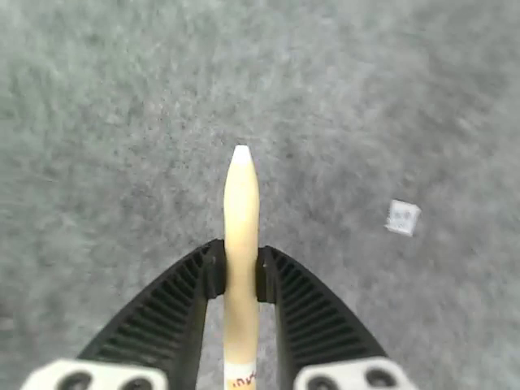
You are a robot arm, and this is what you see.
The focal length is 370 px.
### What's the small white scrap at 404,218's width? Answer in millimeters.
~14 mm

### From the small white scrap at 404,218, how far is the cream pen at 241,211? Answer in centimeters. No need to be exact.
~8 cm

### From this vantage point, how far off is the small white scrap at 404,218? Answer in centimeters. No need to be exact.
~17 cm

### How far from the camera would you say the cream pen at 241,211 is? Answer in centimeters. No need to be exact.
~12 cm

